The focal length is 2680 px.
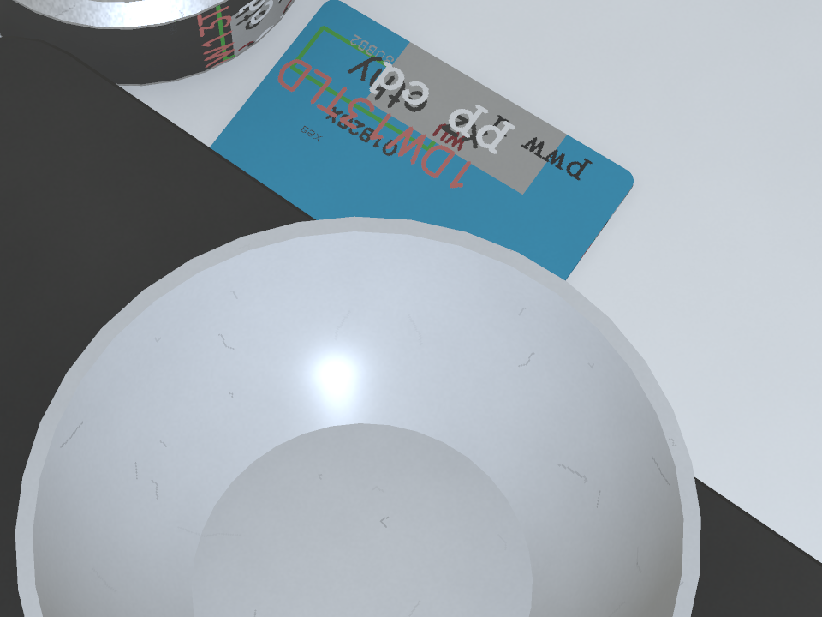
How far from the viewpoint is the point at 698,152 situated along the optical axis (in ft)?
2.020

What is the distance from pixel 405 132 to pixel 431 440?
5.17 inches

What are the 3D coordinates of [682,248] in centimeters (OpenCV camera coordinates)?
(6.2, -1.3, 60.6)

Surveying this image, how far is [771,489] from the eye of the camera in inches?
22.92

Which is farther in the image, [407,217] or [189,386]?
[407,217]

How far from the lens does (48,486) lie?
1.541 feet

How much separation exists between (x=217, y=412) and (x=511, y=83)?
0.513 feet

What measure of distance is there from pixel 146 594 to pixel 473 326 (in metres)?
0.077

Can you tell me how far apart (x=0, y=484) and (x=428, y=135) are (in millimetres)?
157

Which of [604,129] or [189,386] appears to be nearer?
[189,386]

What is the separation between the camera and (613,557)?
481 mm

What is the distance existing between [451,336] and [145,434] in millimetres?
59

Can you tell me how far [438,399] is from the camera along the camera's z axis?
1.647ft

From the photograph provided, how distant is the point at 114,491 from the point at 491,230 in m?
0.150

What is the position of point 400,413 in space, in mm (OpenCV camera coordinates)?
(-2, 20, 504)

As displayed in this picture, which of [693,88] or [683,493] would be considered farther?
[693,88]

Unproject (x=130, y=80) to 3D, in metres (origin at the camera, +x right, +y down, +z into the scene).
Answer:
(-0.065, -0.052, 0.617)

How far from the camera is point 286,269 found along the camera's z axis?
1.609 feet

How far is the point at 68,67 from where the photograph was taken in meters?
0.541

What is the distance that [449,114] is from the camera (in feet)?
2.031

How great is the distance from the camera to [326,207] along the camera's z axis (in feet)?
2.000
